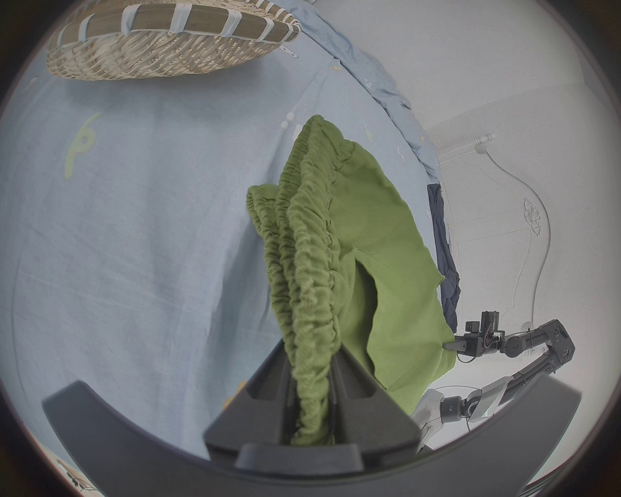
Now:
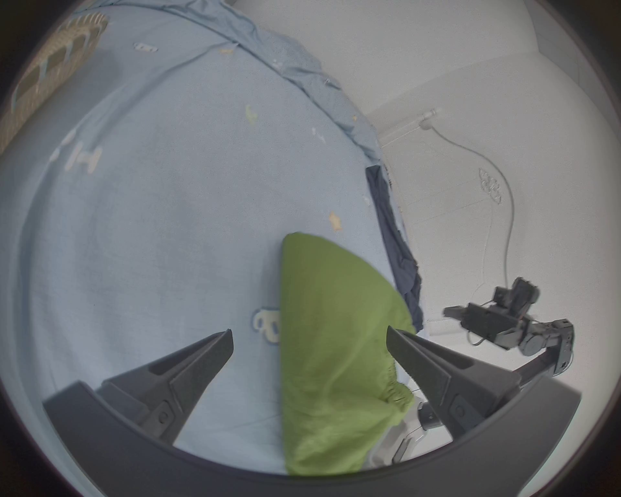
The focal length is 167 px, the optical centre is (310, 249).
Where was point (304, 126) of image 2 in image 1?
[392, 145]
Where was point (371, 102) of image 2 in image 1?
[430, 119]
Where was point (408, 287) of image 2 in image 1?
[449, 294]
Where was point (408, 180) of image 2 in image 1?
[459, 200]
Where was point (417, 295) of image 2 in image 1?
[455, 303]
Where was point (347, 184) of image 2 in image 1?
[417, 197]
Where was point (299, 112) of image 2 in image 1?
[387, 132]
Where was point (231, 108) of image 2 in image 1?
[359, 127]
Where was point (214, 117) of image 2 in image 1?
[354, 133]
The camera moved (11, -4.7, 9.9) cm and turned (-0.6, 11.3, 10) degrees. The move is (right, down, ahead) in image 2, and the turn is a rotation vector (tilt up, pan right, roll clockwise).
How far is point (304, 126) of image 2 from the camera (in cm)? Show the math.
Match in image 1: (392, 145)
Lens distortion: too large to triangulate
Depth by eye ≈ 32.8 cm
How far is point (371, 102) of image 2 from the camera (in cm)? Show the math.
Match in image 1: (430, 119)
Lens distortion: too large to triangulate
Depth by eye ≈ 123.6 cm
